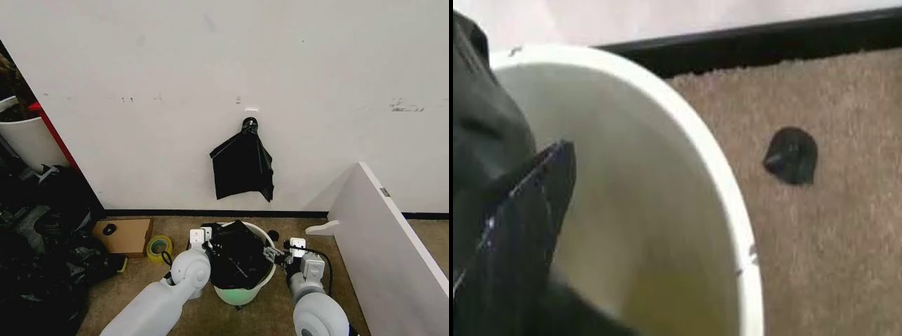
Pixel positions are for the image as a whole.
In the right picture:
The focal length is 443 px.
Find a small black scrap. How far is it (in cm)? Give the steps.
Location: (791, 153)
Edges: (766, 150), (817, 161)
Span in the image = √((817 - 766)² + (161 - 150)²) = 52 px
Actual span ≈ 6.2 cm
Distance from the camera = focal length · actual span / span in the image = 443 · 6.2 / 52 = 52.8 cm
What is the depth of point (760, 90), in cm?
59.0
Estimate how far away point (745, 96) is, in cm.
58.7
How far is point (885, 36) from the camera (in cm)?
58.7
